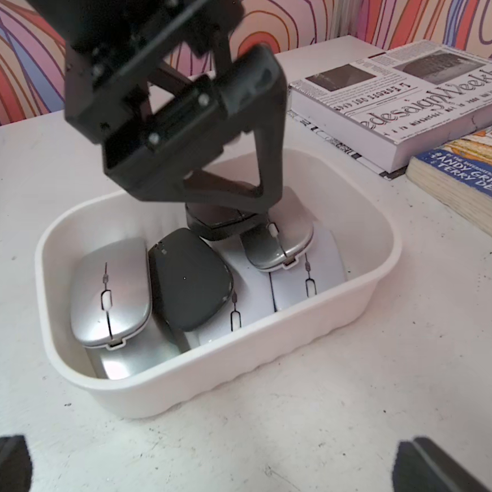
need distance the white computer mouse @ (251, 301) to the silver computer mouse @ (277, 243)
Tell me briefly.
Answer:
Approximately 5 cm.
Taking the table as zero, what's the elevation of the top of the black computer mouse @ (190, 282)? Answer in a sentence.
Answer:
It reaches 4 cm.
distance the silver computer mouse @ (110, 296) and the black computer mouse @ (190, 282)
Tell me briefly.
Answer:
Roughly 6 cm in a straight line.
